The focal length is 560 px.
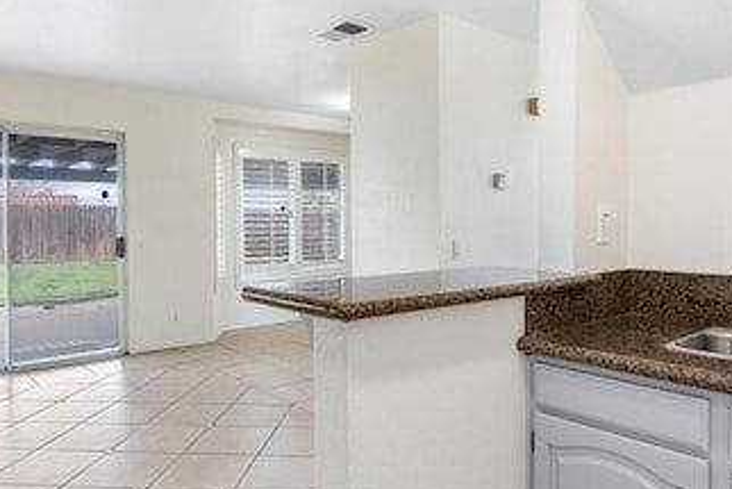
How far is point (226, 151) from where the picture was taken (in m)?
5.89

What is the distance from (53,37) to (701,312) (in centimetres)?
389

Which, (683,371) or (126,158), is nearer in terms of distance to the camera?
(683,371)

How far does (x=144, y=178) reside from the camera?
203 inches

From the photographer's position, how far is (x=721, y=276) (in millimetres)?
1849

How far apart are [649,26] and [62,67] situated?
414 centimetres

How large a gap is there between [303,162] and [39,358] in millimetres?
3248

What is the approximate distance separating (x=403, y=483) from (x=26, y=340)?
14.7ft

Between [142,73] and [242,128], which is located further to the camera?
[242,128]

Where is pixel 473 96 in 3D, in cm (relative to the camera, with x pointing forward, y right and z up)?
(334, 66, 90)

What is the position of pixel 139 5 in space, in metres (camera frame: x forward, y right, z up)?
(3.00, -1.22, 1.30)

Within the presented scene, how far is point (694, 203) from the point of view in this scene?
1918 mm

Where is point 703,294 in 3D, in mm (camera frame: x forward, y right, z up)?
(1876, 1156, -167)

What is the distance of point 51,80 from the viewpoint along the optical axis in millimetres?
4620

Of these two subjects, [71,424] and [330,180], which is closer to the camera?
[71,424]

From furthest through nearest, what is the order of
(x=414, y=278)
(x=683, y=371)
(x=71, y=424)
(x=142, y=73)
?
1. (x=142, y=73)
2. (x=71, y=424)
3. (x=414, y=278)
4. (x=683, y=371)

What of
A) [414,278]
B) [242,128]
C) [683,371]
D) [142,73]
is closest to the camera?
[683,371]

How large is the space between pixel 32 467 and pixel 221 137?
370cm

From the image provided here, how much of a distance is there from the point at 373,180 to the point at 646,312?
200 cm

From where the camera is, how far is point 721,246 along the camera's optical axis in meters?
1.87

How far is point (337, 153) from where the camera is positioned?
676 centimetres

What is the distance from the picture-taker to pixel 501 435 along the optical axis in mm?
1542

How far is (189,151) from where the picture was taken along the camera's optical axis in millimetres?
5389
